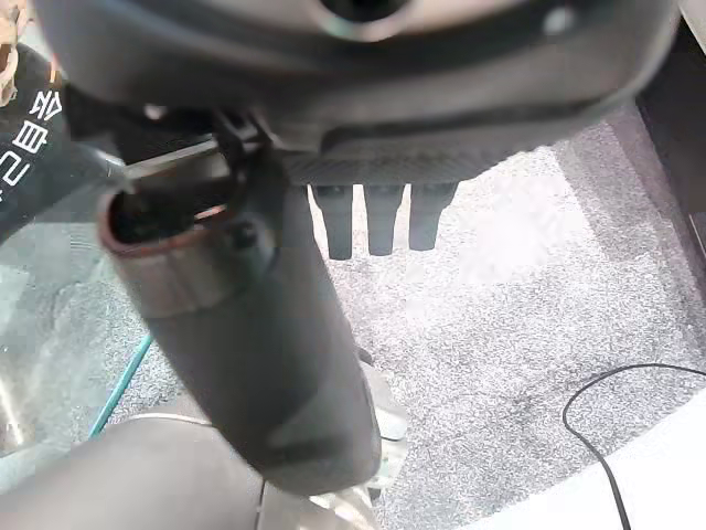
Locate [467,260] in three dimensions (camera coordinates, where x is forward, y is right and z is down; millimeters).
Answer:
(670, 233, -38)

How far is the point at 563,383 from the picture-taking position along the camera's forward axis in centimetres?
50.0

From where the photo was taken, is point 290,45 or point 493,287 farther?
point 493,287

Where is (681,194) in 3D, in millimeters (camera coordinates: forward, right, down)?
(525, 531, -136)

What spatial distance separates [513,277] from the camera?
1.991 ft

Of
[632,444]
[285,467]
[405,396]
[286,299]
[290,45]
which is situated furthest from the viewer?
[405,396]

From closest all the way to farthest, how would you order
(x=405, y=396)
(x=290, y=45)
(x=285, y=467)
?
1. (x=290, y=45)
2. (x=285, y=467)
3. (x=405, y=396)

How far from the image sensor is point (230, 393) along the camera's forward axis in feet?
0.23

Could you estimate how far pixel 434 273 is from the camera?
69.3cm

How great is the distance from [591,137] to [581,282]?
1.034ft

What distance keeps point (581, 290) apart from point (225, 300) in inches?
24.60

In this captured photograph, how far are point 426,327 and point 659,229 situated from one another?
15.95 inches

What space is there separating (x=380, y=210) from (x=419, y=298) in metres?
0.58

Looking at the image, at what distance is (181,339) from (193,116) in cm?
4.0

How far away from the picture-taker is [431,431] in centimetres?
56.1

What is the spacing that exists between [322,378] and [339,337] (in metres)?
0.01

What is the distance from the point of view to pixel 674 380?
1.439 ft

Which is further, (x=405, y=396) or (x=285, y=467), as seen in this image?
(x=405, y=396)

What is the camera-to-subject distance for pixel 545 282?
1.889 feet

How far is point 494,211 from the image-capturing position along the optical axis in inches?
27.04

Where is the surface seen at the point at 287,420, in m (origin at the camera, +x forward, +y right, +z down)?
(0.079, -0.016, 0.034)

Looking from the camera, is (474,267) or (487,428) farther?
(474,267)

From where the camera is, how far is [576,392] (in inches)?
19.18
